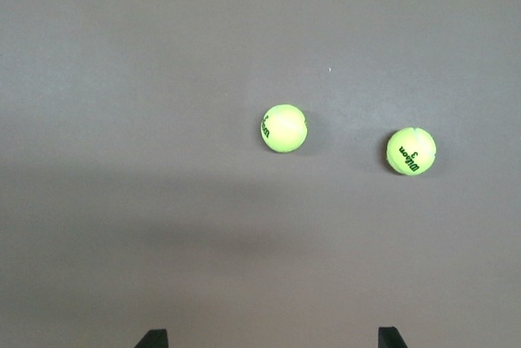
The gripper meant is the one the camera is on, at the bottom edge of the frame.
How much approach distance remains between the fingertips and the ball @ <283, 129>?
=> The along-axis distance from the fingertips to the ball @ <283, 129> works out to 33.7 cm.
